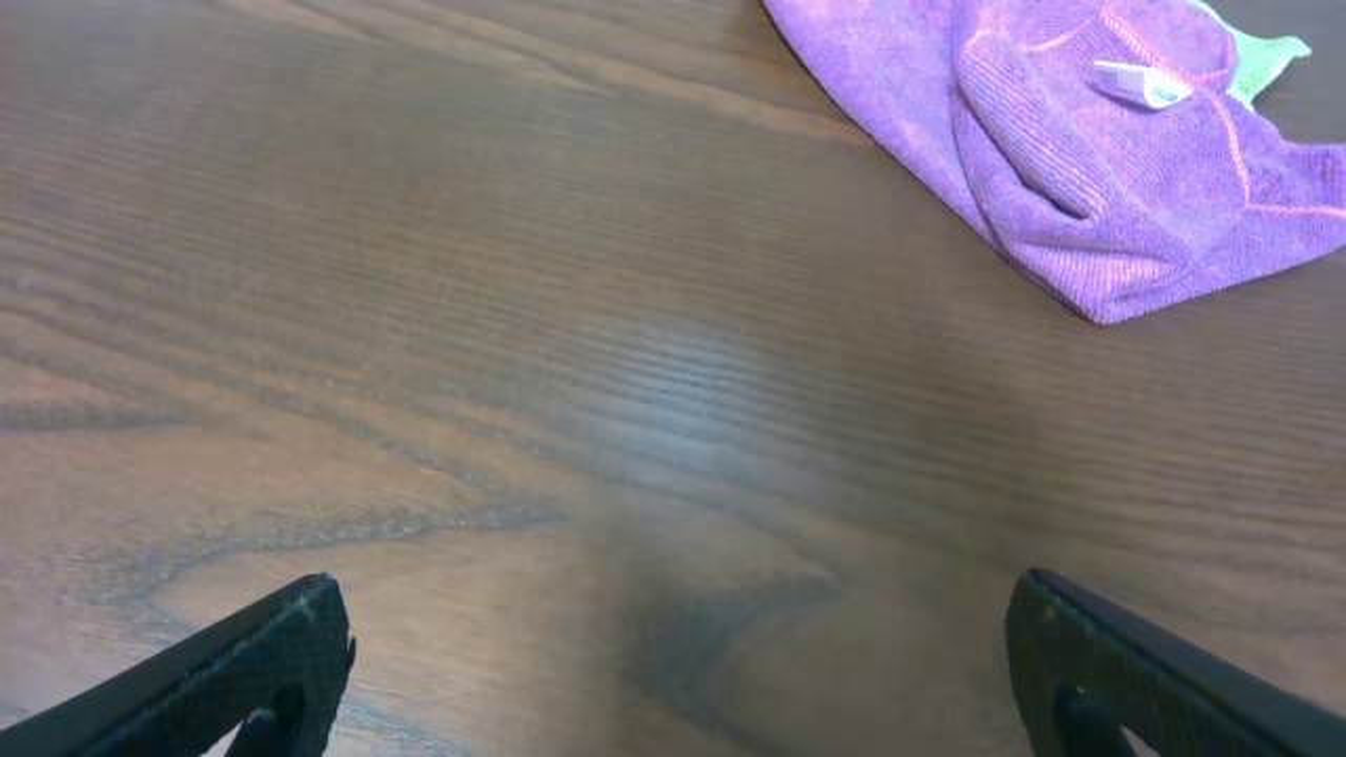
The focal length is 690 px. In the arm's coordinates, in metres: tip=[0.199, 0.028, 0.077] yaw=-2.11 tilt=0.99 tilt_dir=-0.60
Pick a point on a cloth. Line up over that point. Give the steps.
Cloth: pixel (1147, 207)
Going straight down, the gripper lands at: (636, 704)
Error right in the picture ≈ 0.177 m
Error up in the picture ≈ 0.160 m
Picture right, in the arm's axes = (cos(yaw), sin(yaw)) = (cos(-2.11), sin(-2.11)) = (-0.513, -0.858)
Picture up, in the arm's axes = (-sin(yaw), cos(yaw)) = (0.858, -0.513)
Move = error right × picture right + error up × picture up = 0.177 × (-0.513, -0.858) + 0.160 × (0.858, -0.513) = (0.046, -0.234) m
New position = tip + move = (0.199, 0.028) + (0.046, -0.234) = (0.245, -0.206) m
Length of the move = √(0.046² + (-0.234)²) = 0.238 m
Lined up before the move (within 0.02 m)? 0.238 ≥ 0.02, so no
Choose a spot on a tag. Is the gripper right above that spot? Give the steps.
Tag: pixel (1132, 83)
Going straight down, the gripper lands at: (636, 704)
Error right in the picture ≈ 0.185 m
Error up in the picture ≈ 0.218 m
Picture right, in the arm's axes = (cos(yaw), sin(yaw)) = (cos(-2.11), sin(-2.11)) = (-0.513, -0.858)
Picture up, in the arm's axes = (-sin(yaw), cos(yaw)) = (0.858, -0.513)
Move = error right × picture right + error up × picture up = 0.185 × (-0.513, -0.858) + 0.218 × (0.858, -0.513) = (0.092, -0.271) m
New position = tip + move = (0.199, 0.028) + (0.092, -0.271) = (0.291, -0.243) m
Length of the move = √(0.092² + (-0.271)²) = 0.286 m
Lined up (within 0.02 m)? 0.286 ≥ 0.02, so no
